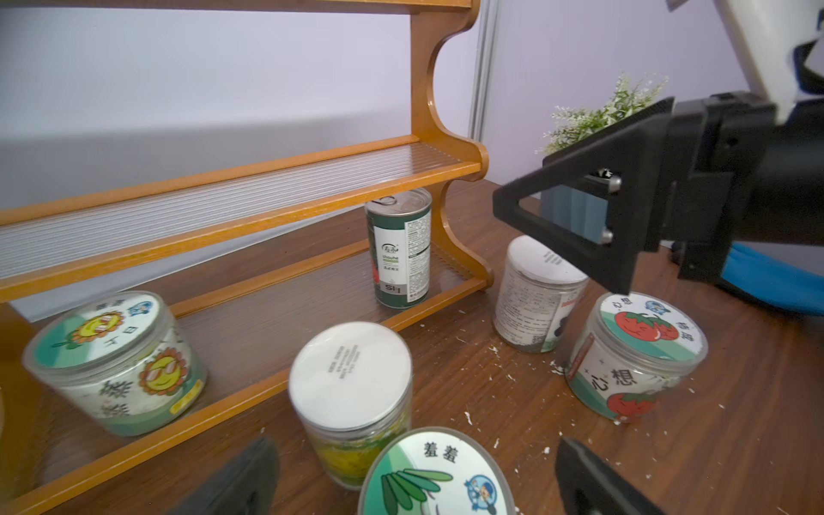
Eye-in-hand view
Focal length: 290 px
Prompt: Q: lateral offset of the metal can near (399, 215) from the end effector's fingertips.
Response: 13 mm to the left

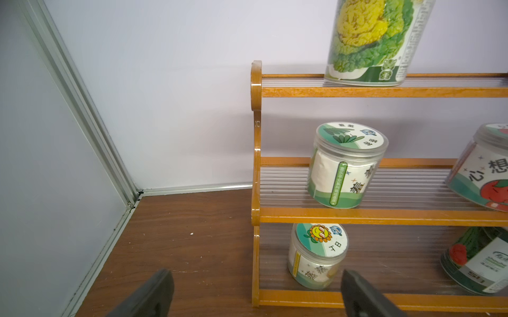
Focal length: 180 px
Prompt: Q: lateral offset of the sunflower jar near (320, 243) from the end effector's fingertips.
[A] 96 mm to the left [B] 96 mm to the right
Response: B

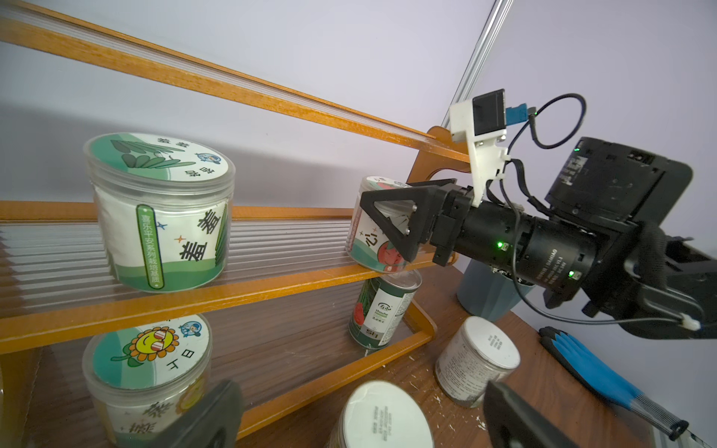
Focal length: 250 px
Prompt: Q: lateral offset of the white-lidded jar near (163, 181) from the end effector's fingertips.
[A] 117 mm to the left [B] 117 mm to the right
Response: A

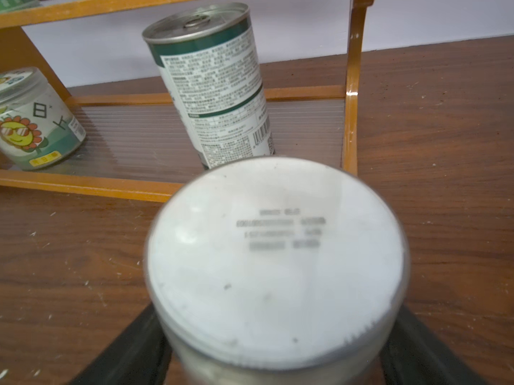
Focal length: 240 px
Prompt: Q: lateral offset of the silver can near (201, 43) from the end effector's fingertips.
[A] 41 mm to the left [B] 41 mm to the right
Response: A

